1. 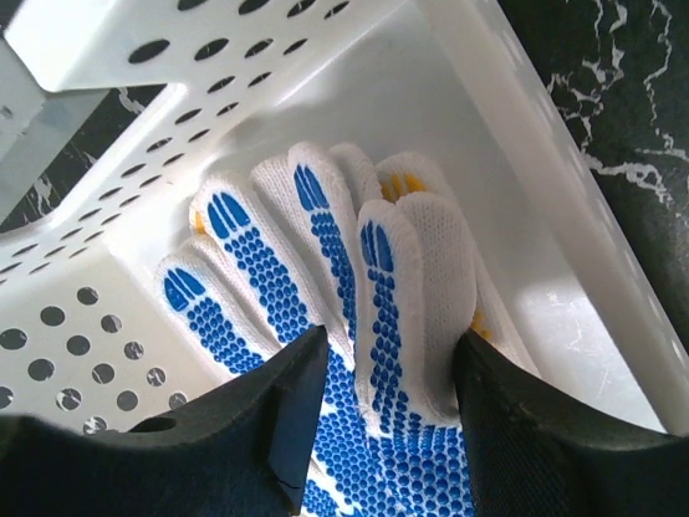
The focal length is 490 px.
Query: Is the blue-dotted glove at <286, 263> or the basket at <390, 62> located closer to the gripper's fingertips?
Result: the blue-dotted glove
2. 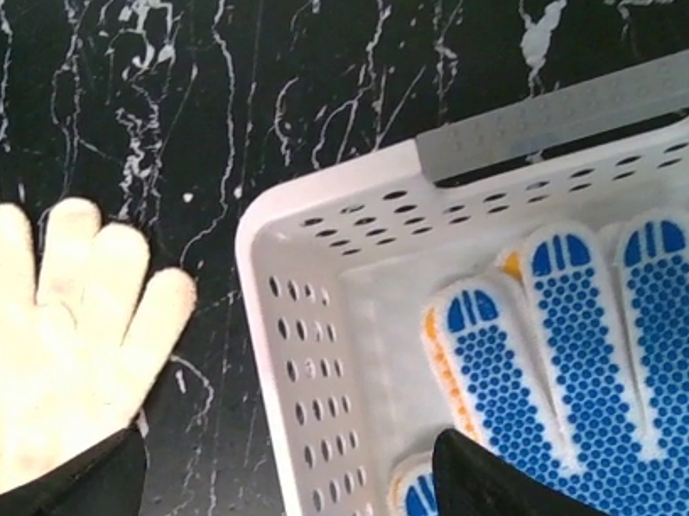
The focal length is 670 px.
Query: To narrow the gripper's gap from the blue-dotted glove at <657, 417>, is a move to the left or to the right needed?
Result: right
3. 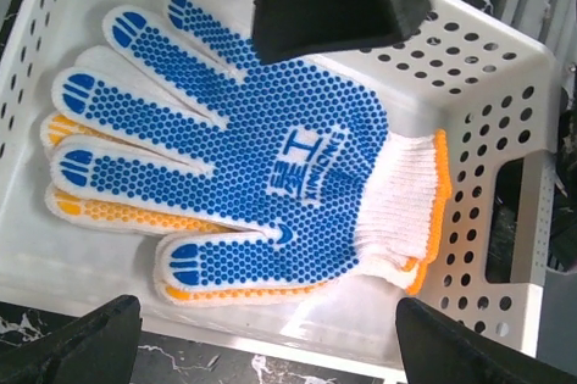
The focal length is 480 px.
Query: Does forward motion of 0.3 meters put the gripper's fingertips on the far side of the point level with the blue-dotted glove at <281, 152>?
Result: yes
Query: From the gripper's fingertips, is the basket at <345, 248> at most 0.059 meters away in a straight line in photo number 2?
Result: no
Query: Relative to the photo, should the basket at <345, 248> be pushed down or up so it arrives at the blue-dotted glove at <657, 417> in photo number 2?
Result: down
